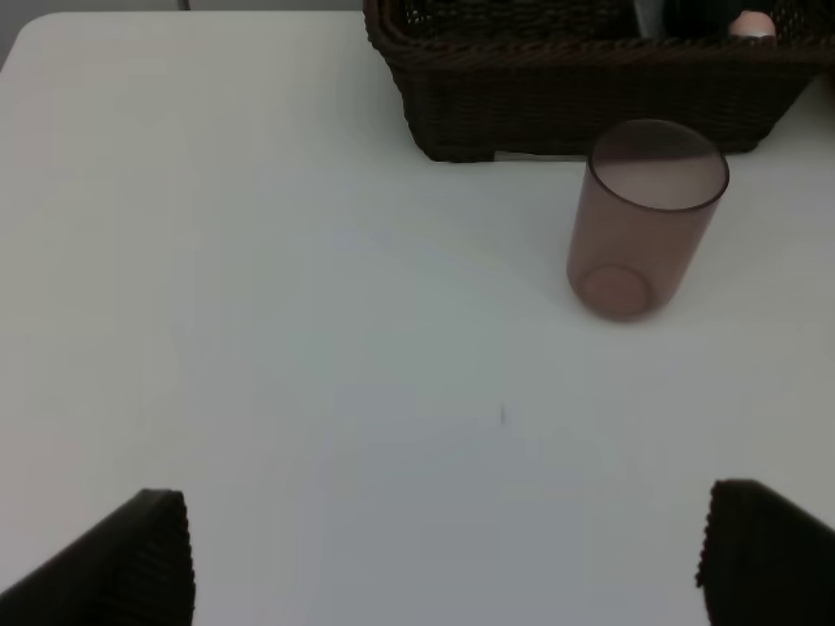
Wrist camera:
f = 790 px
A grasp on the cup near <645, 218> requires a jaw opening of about 65 mm.
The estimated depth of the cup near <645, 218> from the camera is 370 mm.
